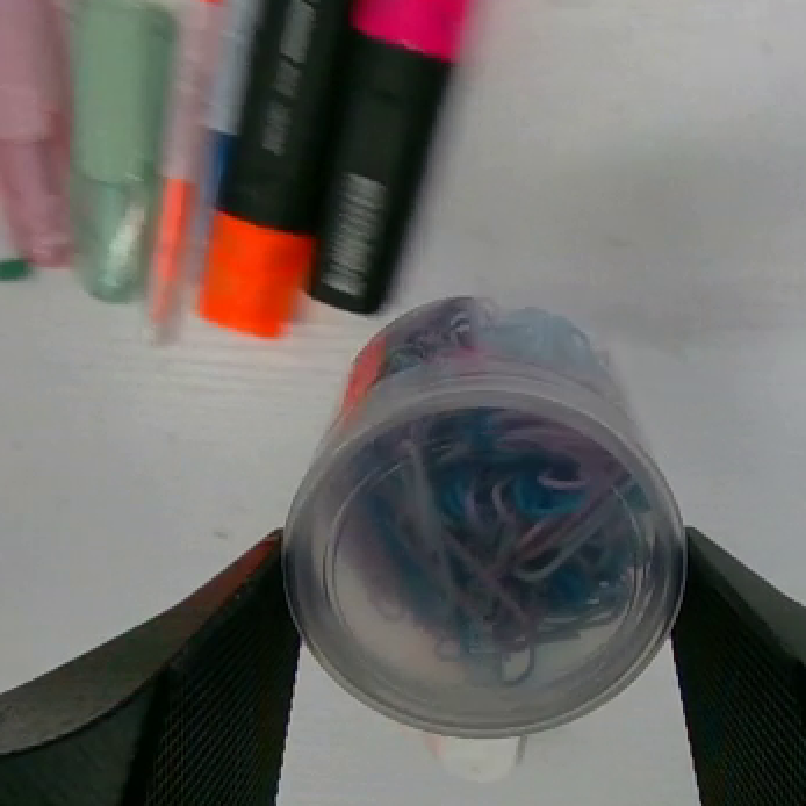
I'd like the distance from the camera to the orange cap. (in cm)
25.4 centimetres
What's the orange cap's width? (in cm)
2.7 centimetres
